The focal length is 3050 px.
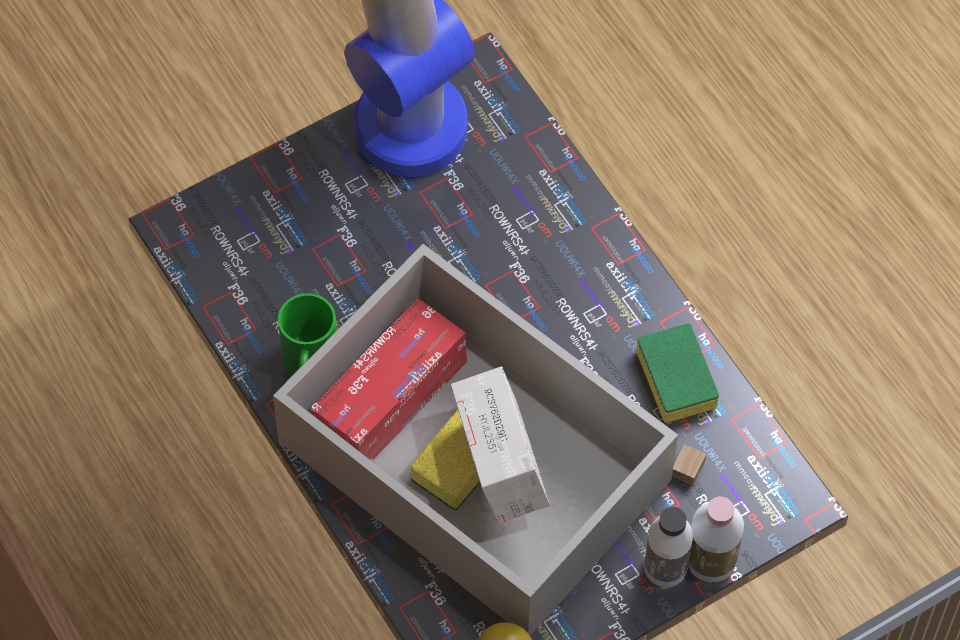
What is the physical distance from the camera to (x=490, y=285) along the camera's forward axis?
3.66m

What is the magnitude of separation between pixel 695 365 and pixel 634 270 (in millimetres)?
163

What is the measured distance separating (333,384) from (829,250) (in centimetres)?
132.7

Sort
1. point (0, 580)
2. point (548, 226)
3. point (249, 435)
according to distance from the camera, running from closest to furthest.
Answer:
point (0, 580), point (548, 226), point (249, 435)

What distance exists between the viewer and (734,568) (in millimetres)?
3486

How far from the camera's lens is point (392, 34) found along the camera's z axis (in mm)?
3524

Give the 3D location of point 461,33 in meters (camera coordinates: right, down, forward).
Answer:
(-0.022, -0.337, 3.580)

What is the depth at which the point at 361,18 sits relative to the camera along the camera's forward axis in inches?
189.66

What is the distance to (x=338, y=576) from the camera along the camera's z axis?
436.9 cm

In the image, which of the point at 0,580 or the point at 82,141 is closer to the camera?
the point at 0,580

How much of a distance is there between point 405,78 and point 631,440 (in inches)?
19.56

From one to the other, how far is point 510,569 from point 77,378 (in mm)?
1225

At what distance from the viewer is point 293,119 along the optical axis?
4729 millimetres

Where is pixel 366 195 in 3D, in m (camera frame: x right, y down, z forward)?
(-0.138, -0.152, 3.718)

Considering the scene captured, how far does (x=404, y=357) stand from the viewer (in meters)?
3.53

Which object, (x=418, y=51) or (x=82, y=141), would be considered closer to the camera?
(x=418, y=51)

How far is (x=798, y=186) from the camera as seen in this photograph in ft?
15.35
